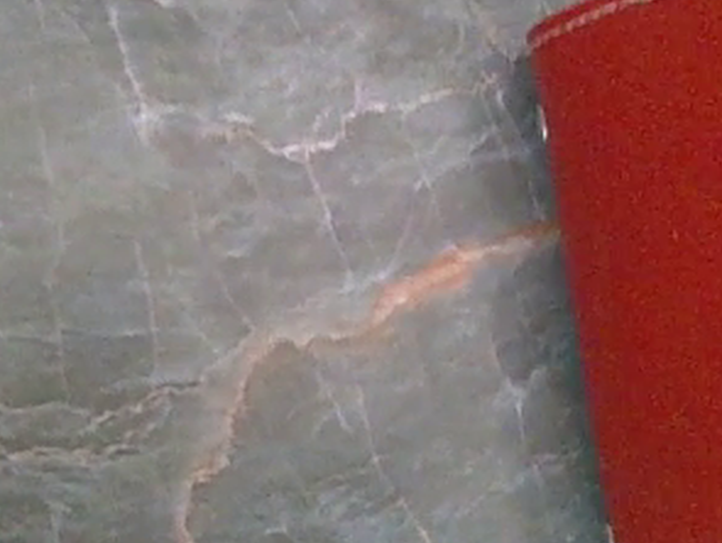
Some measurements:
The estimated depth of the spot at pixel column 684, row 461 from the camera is 15 centimeters.
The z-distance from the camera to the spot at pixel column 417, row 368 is 17 centimeters.
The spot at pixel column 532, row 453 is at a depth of 17 centimeters.
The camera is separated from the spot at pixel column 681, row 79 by 14 centimeters.
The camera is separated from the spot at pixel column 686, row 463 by 15 centimeters.
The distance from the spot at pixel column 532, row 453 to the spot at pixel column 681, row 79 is 7 centimeters.
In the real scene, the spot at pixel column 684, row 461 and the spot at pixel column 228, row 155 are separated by 9 centimeters, point to point.
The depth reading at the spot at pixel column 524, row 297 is 17 centimeters.
